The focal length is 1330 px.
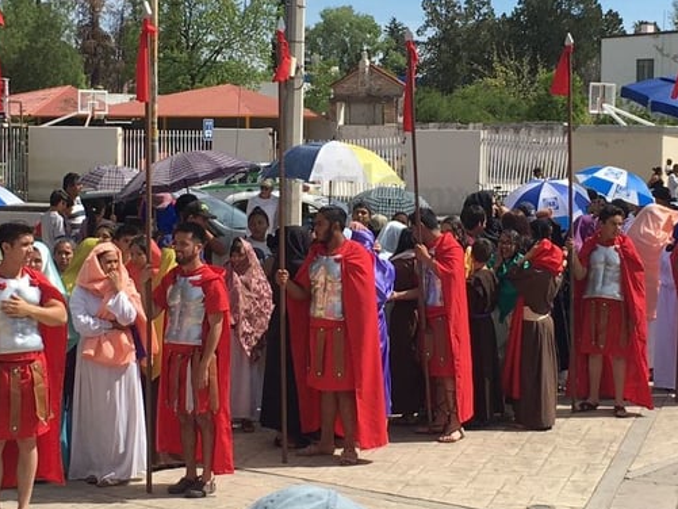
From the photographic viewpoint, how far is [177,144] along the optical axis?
34.1 metres

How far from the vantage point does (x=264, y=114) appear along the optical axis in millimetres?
42422

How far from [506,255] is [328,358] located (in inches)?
90.2

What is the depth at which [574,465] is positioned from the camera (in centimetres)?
997

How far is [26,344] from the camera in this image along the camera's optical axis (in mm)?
7781

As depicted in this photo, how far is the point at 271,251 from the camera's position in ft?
38.0

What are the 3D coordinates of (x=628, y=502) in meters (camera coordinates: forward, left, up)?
(8.84, -1.90, -1.62)

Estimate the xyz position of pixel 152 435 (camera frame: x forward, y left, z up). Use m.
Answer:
(8.93, 1.24, -1.20)

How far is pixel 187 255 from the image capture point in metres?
8.79

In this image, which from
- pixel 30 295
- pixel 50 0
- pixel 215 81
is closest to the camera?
pixel 30 295

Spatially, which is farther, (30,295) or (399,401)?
(399,401)

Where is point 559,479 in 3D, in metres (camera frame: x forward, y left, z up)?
(9.49, -1.55, -1.58)

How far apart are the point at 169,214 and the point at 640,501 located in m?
8.27

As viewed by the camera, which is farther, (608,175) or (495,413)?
(608,175)

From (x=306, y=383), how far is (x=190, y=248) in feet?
6.30

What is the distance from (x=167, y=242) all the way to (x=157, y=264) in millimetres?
5167

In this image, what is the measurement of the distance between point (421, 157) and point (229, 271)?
21808mm

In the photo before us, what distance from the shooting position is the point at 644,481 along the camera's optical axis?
30.9ft

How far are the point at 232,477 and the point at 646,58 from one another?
50094 millimetres

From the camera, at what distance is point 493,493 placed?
907 cm

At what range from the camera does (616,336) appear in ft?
38.1

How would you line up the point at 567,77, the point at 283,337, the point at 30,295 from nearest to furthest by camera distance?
the point at 30,295 → the point at 283,337 → the point at 567,77

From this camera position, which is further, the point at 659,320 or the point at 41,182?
the point at 41,182
